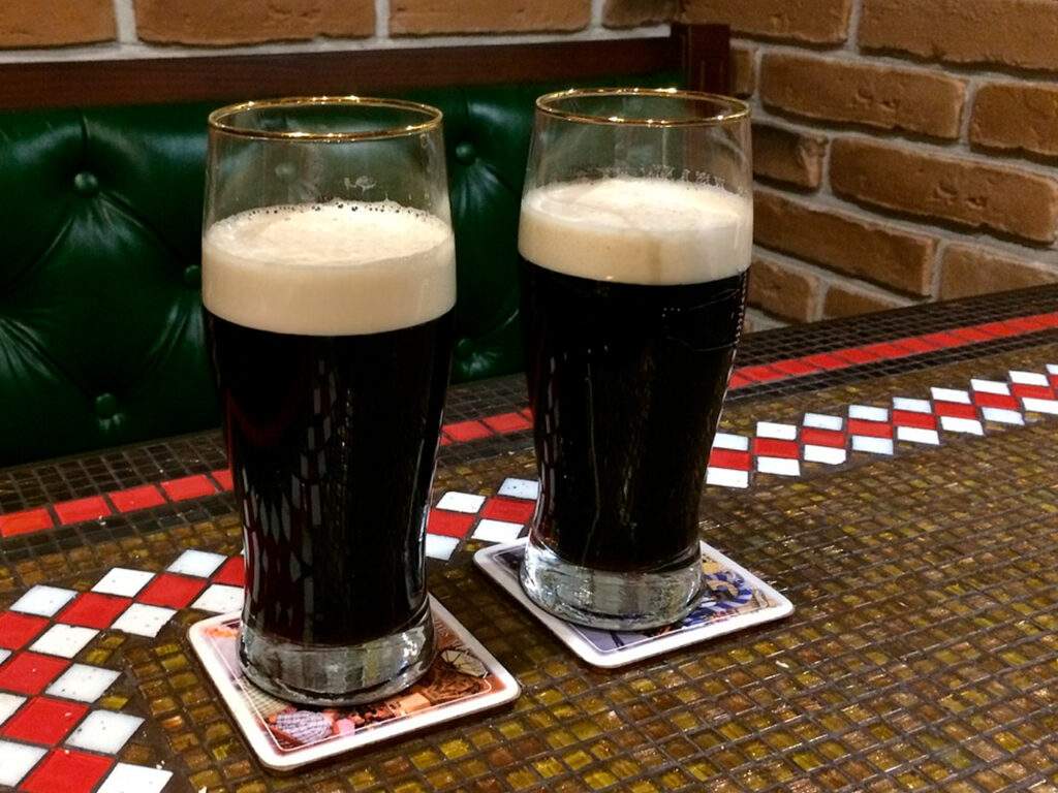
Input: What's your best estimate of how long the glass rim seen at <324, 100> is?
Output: 7.7 cm
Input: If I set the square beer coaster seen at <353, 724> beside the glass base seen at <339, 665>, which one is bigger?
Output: the square beer coaster
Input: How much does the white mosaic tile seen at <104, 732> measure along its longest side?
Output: 2.5 cm
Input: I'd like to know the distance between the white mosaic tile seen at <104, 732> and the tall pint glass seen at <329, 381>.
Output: 13.7 cm
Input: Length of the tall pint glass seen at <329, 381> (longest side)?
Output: 19.7 cm
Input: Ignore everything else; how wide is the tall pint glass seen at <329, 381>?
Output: 7.4 cm
